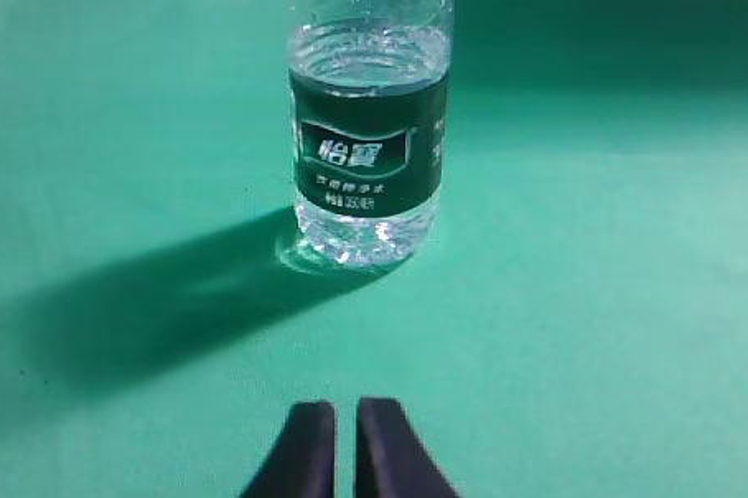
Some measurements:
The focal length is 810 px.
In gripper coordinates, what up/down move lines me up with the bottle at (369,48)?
up by 1.5 in
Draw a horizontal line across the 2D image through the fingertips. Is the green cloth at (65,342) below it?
no
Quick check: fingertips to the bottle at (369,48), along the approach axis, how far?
7.0 in
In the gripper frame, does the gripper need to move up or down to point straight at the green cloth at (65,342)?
down
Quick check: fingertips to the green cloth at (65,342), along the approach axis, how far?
6.7 in
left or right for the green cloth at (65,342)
left
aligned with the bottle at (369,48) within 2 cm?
no
